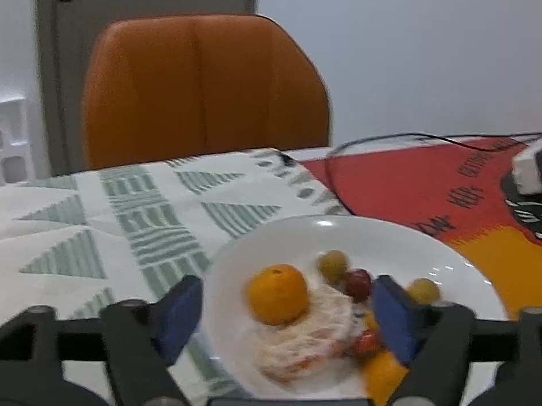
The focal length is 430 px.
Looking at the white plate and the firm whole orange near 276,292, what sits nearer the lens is the firm whole orange.
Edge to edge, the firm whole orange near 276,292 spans 4.1 cm.
